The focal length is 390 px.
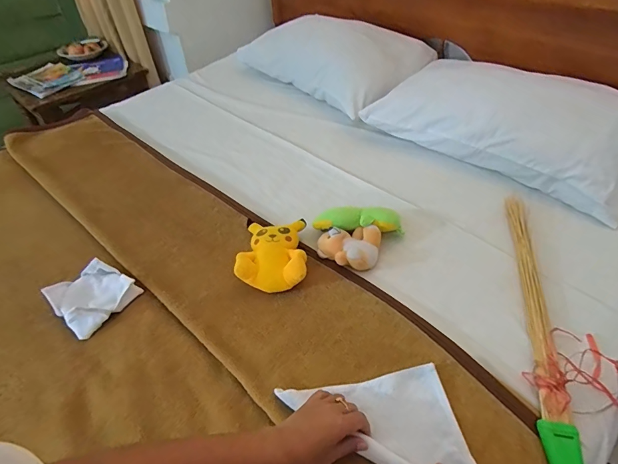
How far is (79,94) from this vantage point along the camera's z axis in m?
1.676

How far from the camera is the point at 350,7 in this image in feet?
4.800

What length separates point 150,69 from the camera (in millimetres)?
1770

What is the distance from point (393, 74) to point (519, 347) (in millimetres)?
907

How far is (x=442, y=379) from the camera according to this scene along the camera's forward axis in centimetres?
58.1

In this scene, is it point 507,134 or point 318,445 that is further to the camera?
point 507,134

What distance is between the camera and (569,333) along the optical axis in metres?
0.645

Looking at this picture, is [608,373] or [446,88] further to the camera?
[446,88]

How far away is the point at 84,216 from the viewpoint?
0.949 m

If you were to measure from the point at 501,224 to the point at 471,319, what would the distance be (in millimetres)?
255

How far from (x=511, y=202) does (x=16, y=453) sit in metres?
0.927

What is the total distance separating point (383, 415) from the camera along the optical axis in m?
0.560

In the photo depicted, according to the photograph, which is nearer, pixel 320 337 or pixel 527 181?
pixel 320 337

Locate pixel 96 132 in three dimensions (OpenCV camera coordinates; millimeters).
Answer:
(-688, -322, 1256)

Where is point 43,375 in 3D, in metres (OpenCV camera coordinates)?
(-0.440, 0.238, 0.641)

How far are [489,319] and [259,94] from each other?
44.78 inches

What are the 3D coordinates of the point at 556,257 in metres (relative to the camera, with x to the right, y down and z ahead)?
(0.482, 0.050, 0.765)

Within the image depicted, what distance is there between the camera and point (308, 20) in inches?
56.63

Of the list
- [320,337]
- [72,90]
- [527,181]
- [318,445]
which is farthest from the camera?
[72,90]

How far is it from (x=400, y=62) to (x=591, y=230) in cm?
73.2

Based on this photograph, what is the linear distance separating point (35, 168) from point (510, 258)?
126.1 cm

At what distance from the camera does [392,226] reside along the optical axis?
0.800 metres

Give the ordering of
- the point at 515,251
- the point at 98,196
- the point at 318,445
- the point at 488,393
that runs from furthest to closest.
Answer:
the point at 98,196 → the point at 515,251 → the point at 488,393 → the point at 318,445
